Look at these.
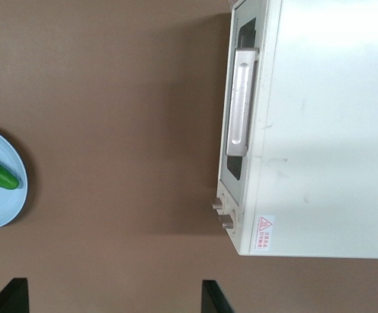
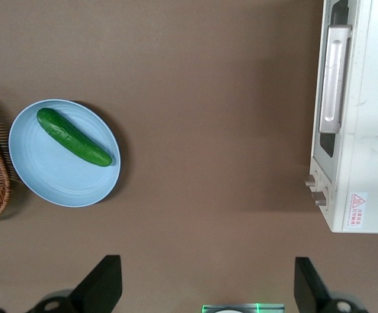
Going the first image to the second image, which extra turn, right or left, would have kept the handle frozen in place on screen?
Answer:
right
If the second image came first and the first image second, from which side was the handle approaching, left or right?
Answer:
right
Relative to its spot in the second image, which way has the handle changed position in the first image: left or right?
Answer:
left
